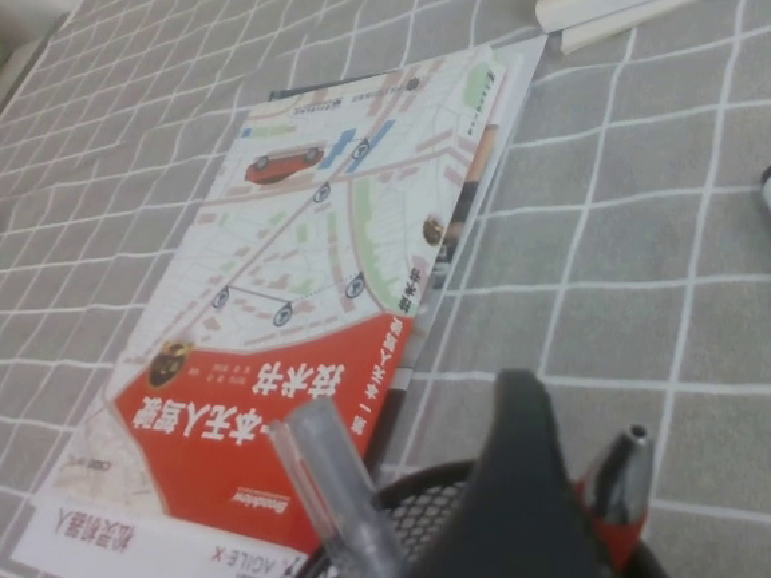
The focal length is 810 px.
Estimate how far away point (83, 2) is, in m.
0.950
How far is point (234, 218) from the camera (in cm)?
43.3
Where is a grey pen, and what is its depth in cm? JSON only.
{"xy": [336, 486], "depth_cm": 14.7}
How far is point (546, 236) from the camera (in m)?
0.325
